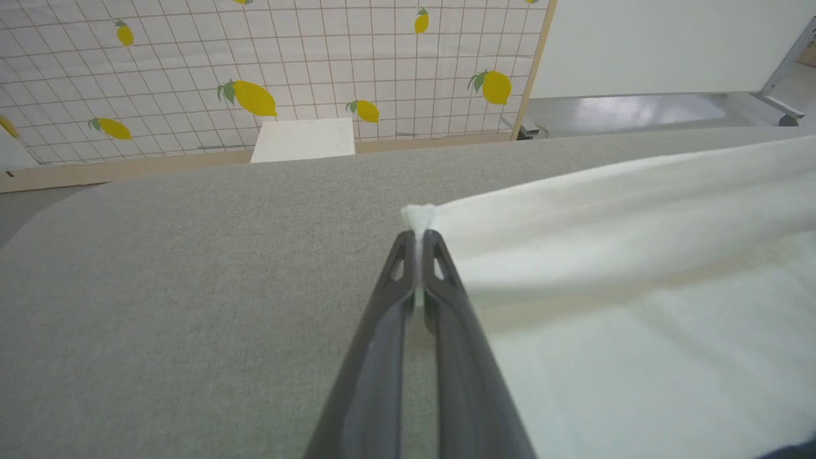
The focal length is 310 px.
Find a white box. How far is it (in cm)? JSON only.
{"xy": [305, 138], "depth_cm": 74.4}
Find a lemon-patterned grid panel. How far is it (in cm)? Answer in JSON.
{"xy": [287, 69], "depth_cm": 70.3}
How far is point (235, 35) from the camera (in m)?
0.635
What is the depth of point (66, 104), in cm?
66.7
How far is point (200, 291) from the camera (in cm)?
21.2
